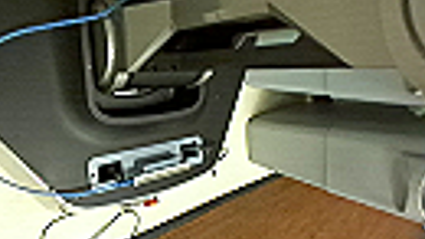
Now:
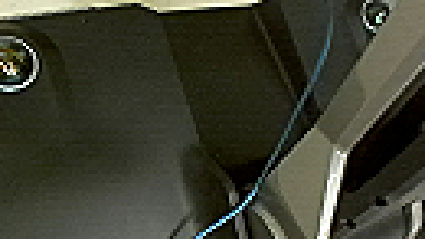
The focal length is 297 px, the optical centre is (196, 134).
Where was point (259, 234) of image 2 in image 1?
[94, 31]
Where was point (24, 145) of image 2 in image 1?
out of view
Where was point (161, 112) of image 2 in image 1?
out of view
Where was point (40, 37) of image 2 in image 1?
out of view
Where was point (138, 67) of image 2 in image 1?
out of view
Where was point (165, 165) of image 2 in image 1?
out of view
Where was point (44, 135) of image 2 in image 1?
out of view
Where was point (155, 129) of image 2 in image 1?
out of view
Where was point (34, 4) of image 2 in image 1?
out of view
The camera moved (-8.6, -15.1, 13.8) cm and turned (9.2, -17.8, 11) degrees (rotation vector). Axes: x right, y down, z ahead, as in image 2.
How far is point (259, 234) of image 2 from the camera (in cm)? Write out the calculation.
Match in image 1: (94, 31)
Lens distortion: small
With the camera's turn undone = (94, 31) rotated by (-9.2, 17.8, -11) degrees = (180, 97)
Parallax in y = 97 - 234 = -137 px
Pixels from centre = 97 - 134 = -37 px
Depth = (focal length · move down - pixels from centre · move ahead) / parallax = (297 · (-15.1) - (-37) · 13.8) / (-137) = (-4484.7 - (-510.6)) / (-137) = -3974.1 / (-137) = 29.0 cm
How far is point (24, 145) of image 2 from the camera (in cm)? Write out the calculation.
Match in image 1: out of view, so can't triangulate
Estimated depth ≈ 28.7 cm
